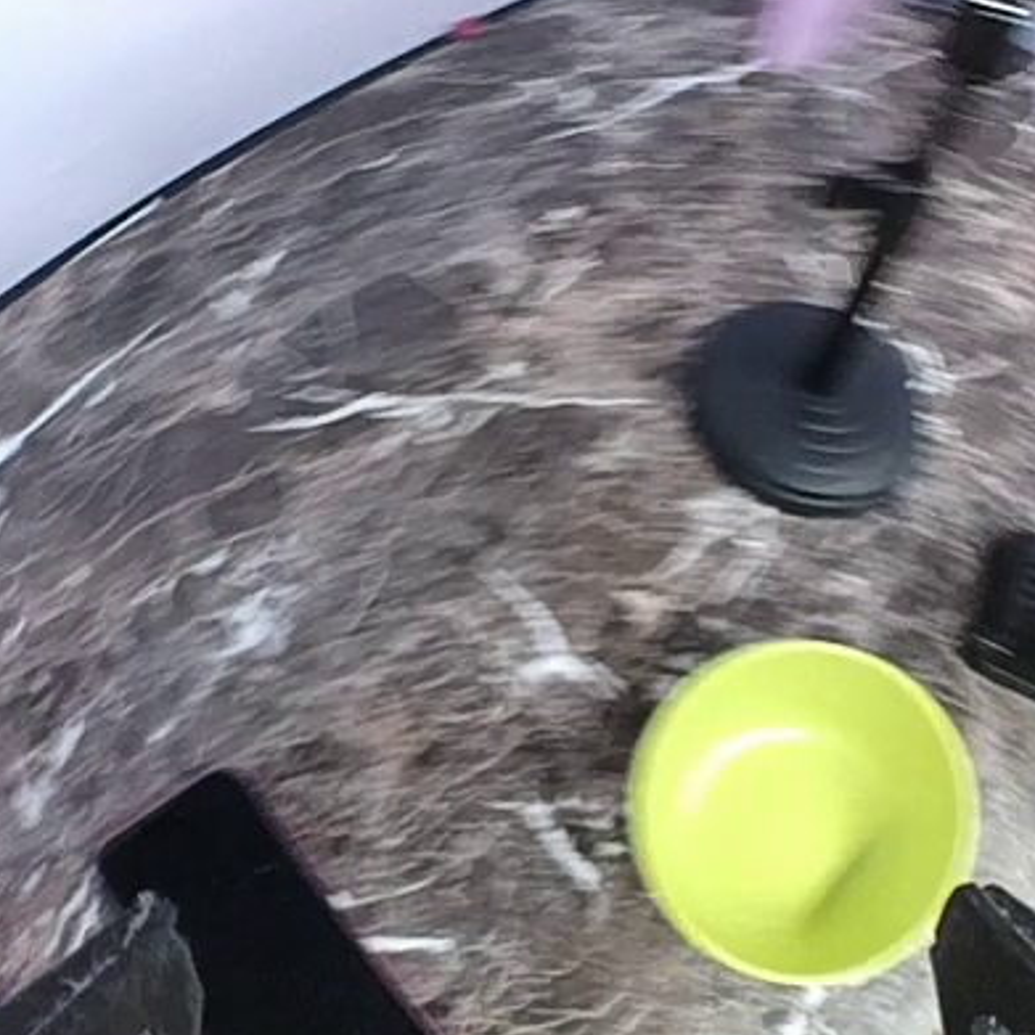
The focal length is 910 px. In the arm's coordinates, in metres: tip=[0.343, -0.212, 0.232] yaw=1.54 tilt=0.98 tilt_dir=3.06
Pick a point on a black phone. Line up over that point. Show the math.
Black phone: pixel (311, 1028)
Spot straight below the gripper: (524, 979)
Gap right in the image ≈ -0.071 m
Gap up in the image ≈ -0.021 m
Image right, in the arm's axes = (cos(yaw), sin(yaw)) = (cos(1.54), sin(1.54)) = (0.031, 1.000)
Image up, in the arm's axes = (-sin(yaw), cos(yaw)) = (-1.000, 0.031)
Move = gap right × image right + gap up × image up = -0.071 × (0.031, 1.000) + (-0.021) × (-1.000, 0.031) = (0.019, -0.072) m
Target = tip + move = (0.343, -0.212) + (0.019, -0.072) = (0.362, -0.284) m
Distance to move = √(0.019² + (-0.072)²) = 0.074 m
Lined up already (within 0.02 m)? 0.074 ≥ 0.02, so no
